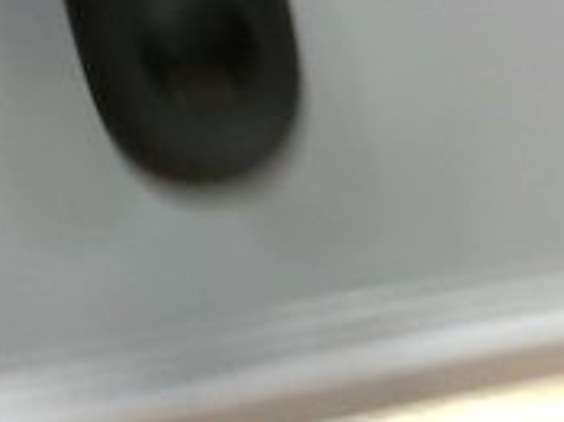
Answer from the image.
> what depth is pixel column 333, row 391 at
16.2 centimeters.
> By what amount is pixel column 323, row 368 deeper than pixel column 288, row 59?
5.1 centimeters.
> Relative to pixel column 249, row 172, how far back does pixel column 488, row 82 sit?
7.2 centimeters.
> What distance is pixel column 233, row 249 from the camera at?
16.2 centimeters.
